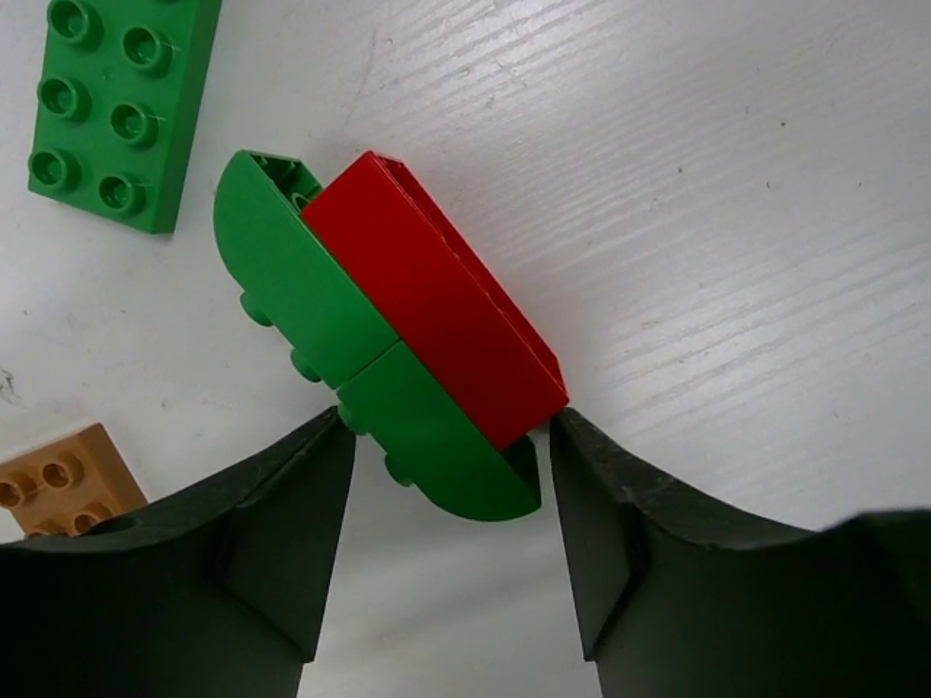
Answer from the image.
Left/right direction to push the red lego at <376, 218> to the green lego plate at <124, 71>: left.
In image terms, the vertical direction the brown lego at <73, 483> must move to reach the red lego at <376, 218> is up.
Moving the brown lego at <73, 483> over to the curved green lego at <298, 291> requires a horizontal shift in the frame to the right.
